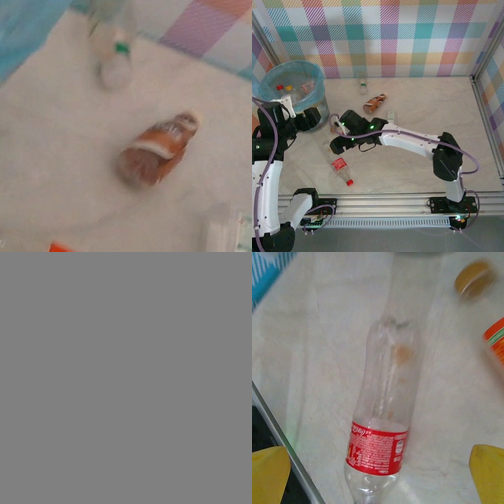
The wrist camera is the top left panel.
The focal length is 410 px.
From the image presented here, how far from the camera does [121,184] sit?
50.7 centimetres

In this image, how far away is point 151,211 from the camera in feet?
1.671

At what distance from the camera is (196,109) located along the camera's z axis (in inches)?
25.79

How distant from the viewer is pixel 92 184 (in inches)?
19.09

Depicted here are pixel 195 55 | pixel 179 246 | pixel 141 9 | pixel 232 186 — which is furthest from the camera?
pixel 195 55

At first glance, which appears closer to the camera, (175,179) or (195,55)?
(175,179)

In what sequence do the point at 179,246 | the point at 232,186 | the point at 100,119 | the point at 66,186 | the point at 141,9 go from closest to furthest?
the point at 66,186, the point at 179,246, the point at 100,119, the point at 232,186, the point at 141,9

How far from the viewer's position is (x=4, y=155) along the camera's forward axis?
445mm

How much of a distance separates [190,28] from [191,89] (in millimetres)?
104

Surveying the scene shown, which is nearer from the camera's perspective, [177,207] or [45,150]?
[45,150]

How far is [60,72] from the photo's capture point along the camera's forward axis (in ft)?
1.802

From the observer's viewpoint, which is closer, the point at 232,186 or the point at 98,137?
the point at 98,137

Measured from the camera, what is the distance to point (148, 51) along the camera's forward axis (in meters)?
0.668

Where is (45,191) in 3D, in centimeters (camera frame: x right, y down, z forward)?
(-9.0, 7.3, 44.8)

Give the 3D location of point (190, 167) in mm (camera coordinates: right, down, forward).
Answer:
(90, 59, 584)

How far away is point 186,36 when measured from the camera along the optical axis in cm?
71.8

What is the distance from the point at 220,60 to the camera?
76.6 cm

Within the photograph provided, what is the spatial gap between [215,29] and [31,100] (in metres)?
0.355

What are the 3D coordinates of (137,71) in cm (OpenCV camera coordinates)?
(1.6, -8.0, 63.0)

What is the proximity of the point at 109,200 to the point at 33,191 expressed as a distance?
0.311 ft

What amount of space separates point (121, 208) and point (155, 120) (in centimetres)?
15.6

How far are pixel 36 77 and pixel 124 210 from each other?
0.661 feet

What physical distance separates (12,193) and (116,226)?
0.127 m
